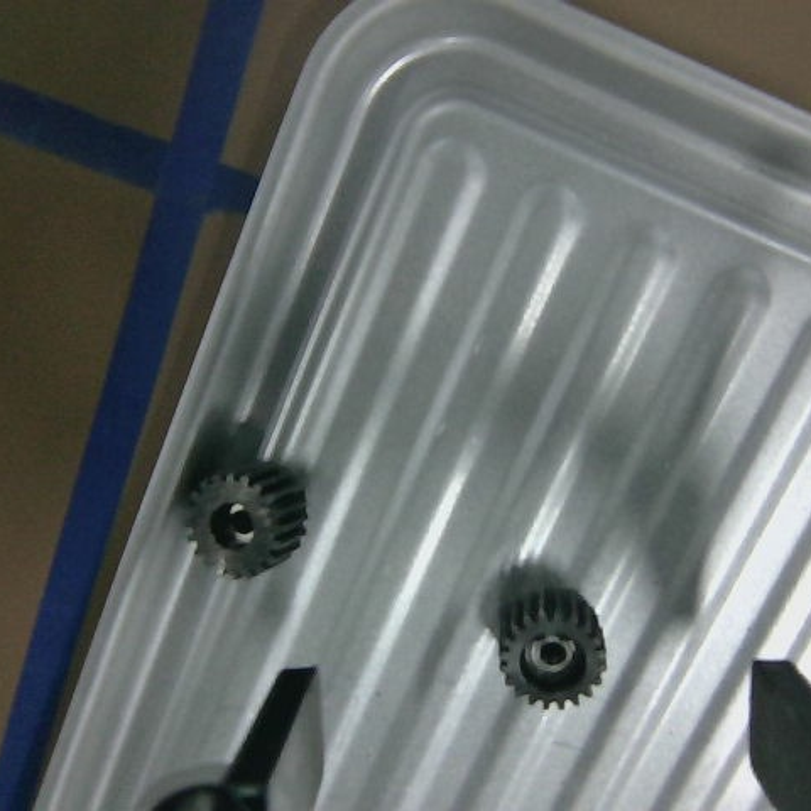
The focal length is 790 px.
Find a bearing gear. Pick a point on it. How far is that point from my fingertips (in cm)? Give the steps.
Where the fingertips would meet: at (530, 688), depth ≈ 16.0 cm
Bearing gear: at (549, 629), depth ≈ 15.7 cm
Ahead = object depth - fingertip depth = 15.7 - 16.0 = -0.3 cm
Right of the fingertips ≈ 0.4 cm
Down from the fingertips ≈ -1.3 cm
Distance = √(ahead² + right² + down²) = √((-0.3)² + 0.4² + (-1.3)²) = 1.4 cm
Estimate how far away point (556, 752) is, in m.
0.173
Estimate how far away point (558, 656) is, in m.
0.162
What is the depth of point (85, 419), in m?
0.164
